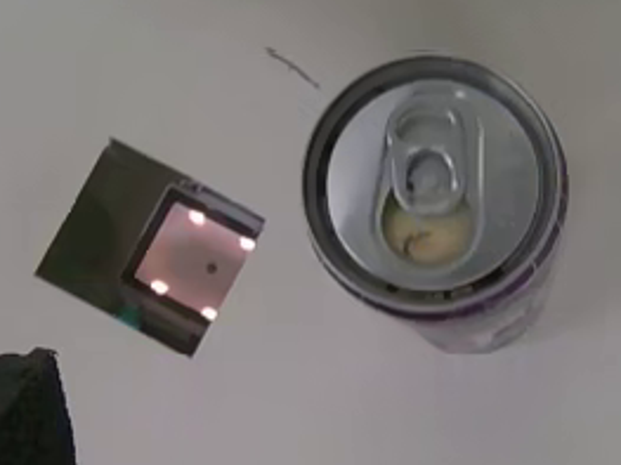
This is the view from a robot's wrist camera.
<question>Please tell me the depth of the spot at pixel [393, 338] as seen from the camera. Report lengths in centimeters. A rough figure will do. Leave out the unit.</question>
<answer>34</answer>
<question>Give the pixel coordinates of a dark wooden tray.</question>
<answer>Not in view</answer>
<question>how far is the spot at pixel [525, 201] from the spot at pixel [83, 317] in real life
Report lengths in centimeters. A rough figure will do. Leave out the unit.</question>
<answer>22</answer>
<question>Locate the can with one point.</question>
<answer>[435, 201]</answer>
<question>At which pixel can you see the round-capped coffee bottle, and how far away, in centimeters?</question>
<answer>No round-capped coffee bottle visible</answer>
